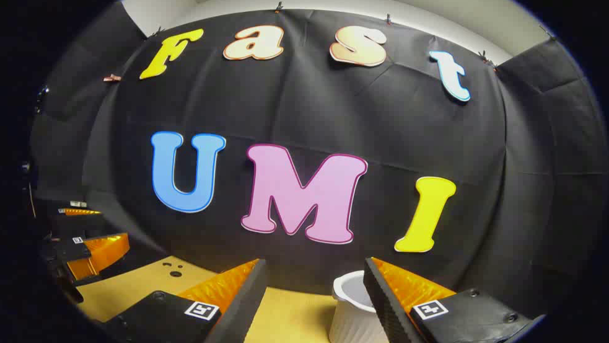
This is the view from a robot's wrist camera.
### Which is more close to camera, the point at (x=392, y=76) or the point at (x=233, y=299)?
point at (x=233, y=299)

### Which is more close to camera, the point at (x=300, y=289) or the point at (x=420, y=110)?
point at (x=420, y=110)

### How far from the camera would you say the point at (x=272, y=213) is in mm? Just the number.
521

### Say the depth of the point at (x=236, y=200). In mm, please. Just the number.
532

### If I drew a straight line from the point at (x=420, y=110) to the point at (x=300, y=289), how long would it be in mm? Just the number.
741

### Guess how far the point at (x=293, y=182) is from the lens. In mm, please. Just the number.
508

### What's the length of the vector from the point at (x=236, y=200) to the point at (x=392, y=76) in mm? Just the number.
600

